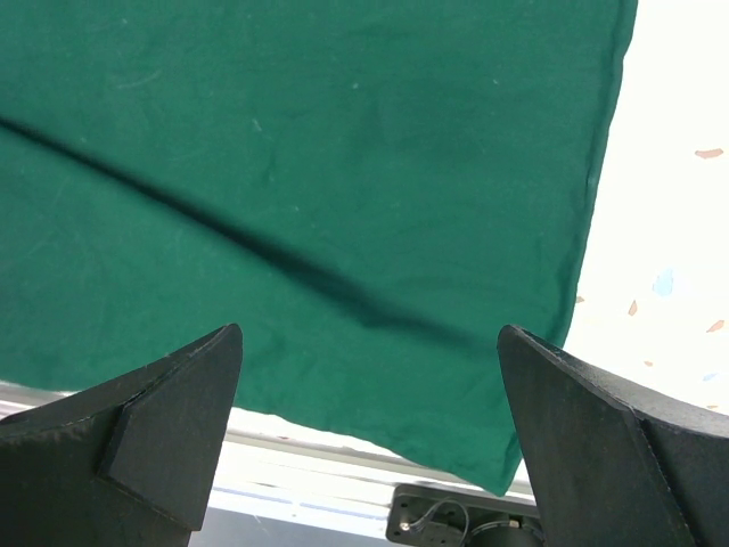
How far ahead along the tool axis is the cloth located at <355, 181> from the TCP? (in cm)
Estimated 12.7 cm.
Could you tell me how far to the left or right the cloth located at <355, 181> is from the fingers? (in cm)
Maybe 0.9 cm left.
